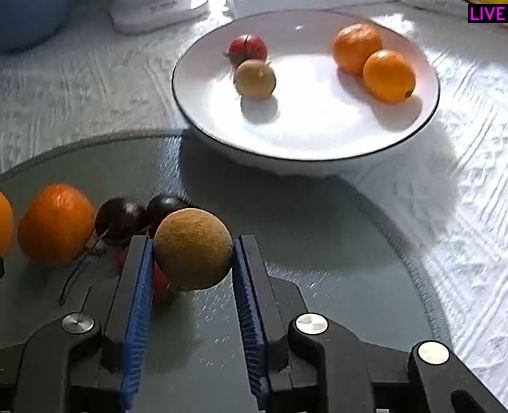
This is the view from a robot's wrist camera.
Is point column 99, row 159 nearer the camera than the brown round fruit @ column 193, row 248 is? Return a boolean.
false
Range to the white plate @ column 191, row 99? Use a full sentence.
The depth at the white plate @ column 191, row 99 is 10.0 inches.
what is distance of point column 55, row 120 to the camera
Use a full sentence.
Seen from the camera, point column 55, row 120 lies at a depth of 11.2 inches.
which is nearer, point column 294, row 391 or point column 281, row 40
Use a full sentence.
Looking at point column 294, row 391 and point column 281, row 40, the camera sits closer to point column 294, row 391.
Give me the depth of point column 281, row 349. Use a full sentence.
The camera is separated from point column 281, row 349 by 3.2 inches.
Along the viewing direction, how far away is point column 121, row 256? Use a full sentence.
In camera coordinates, point column 121, row 256 has a depth of 8.0 inches.
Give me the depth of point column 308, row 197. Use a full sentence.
Looking through the camera, point column 308, row 197 is about 8.9 inches away.
